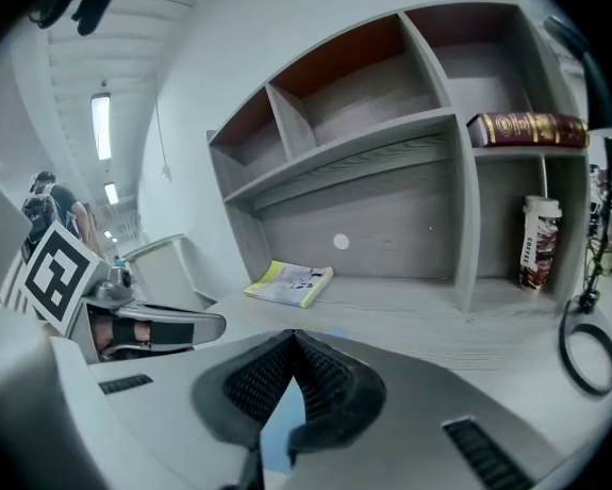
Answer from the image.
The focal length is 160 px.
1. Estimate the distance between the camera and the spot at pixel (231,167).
52 cm
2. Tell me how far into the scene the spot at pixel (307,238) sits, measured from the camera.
53 cm
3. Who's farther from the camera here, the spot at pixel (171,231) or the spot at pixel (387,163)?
the spot at pixel (171,231)
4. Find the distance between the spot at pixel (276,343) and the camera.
9 cm
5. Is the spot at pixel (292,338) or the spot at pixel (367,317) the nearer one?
the spot at pixel (292,338)
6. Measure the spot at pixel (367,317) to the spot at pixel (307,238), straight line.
31 cm
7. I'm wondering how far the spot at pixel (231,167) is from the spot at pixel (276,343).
60 cm
